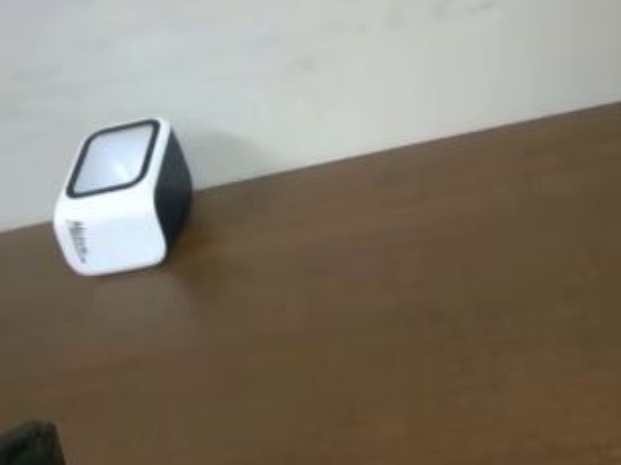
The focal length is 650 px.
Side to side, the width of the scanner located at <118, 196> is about 120 mm.
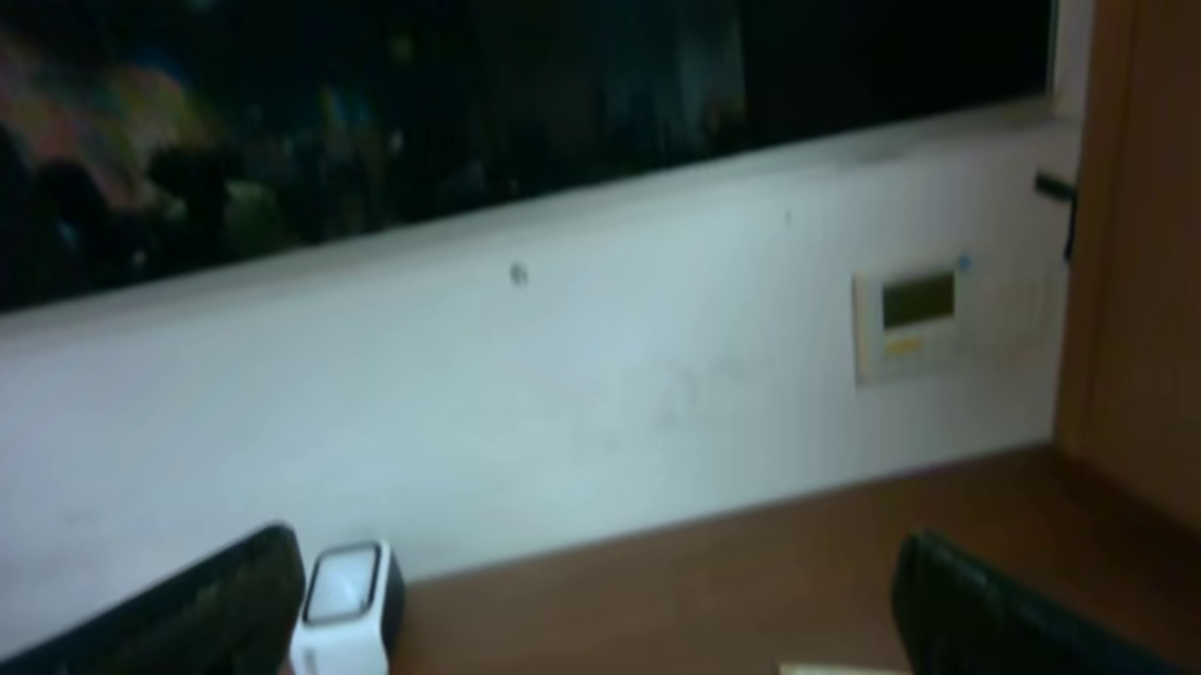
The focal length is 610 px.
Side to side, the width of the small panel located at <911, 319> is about 122 mm.
